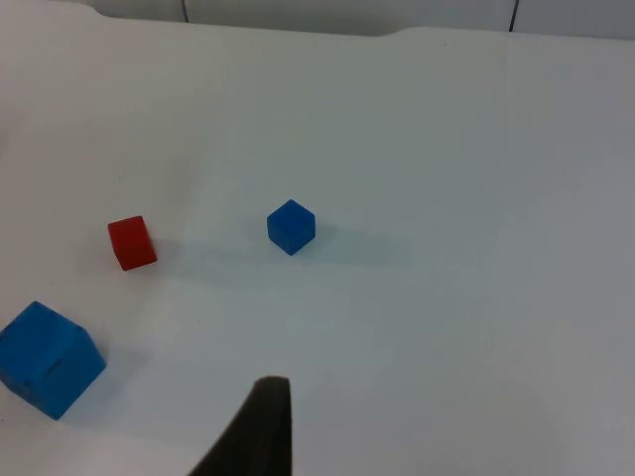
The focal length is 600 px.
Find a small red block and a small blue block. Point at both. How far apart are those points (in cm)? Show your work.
Small red block: at (132, 243), depth ≈ 48.1 cm
Small blue block: at (291, 226), depth ≈ 48.7 cm
Gap across the image ≈ 12.6 cm
Depth gap = 48.7 - 48.1 = 0.6 cm
Total distance = sqrt(gap across the image^2 + depth gap^2) = sqrt(12.6^2 + 0.6^2) = 12.6 cm
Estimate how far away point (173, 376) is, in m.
0.435
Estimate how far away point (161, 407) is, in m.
0.420
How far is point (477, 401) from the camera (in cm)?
41.4
